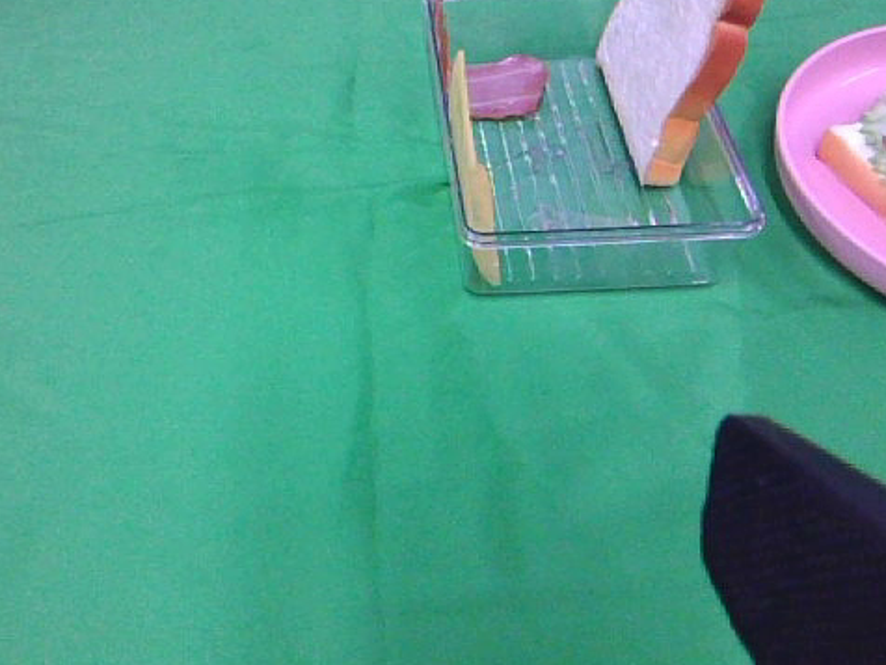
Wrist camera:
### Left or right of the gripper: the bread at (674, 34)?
right

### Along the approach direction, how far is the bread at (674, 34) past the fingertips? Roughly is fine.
roughly 349mm

